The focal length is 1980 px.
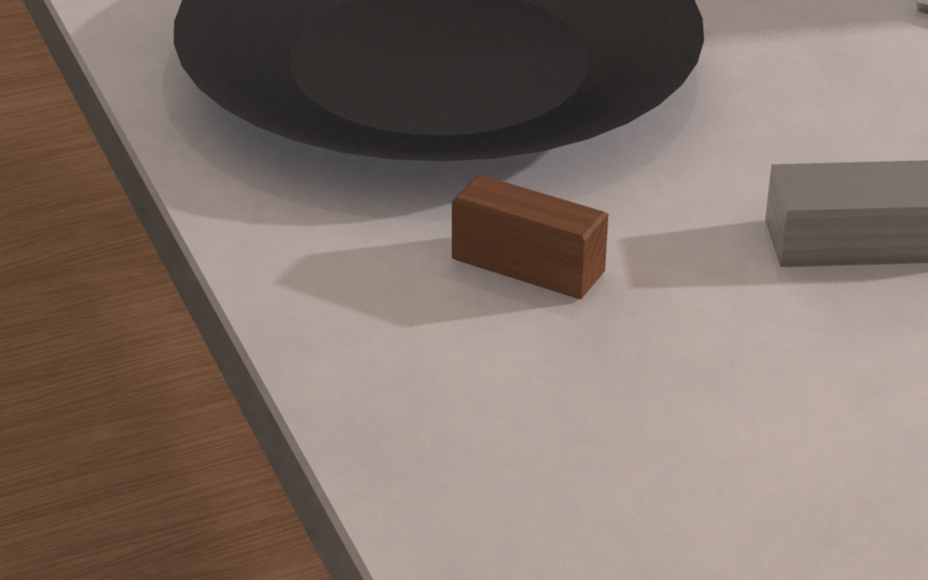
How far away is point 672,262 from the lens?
0.696 metres

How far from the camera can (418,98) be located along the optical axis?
77.8 centimetres

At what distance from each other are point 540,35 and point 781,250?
0.176 meters

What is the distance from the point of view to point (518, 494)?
23.49 inches

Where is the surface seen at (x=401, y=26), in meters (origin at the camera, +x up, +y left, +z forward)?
(0.110, 0.026, 0.825)

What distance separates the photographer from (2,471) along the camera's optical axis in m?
1.777

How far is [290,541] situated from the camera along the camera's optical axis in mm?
1707

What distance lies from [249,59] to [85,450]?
107.1cm

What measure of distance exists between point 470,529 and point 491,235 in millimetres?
131

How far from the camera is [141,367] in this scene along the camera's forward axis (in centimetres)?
190.0

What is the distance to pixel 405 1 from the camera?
0.843 m

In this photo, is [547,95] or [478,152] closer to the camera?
[478,152]

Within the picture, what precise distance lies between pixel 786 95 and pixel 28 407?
1.204 meters

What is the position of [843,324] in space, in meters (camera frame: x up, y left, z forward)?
(-0.012, -0.128, 0.667)

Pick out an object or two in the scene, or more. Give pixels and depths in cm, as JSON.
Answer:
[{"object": "block", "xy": [529, 235], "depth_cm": 67.2}]

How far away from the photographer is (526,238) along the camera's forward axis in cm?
67.3

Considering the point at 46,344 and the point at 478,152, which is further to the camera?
the point at 46,344

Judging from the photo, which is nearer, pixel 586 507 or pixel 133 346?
pixel 586 507
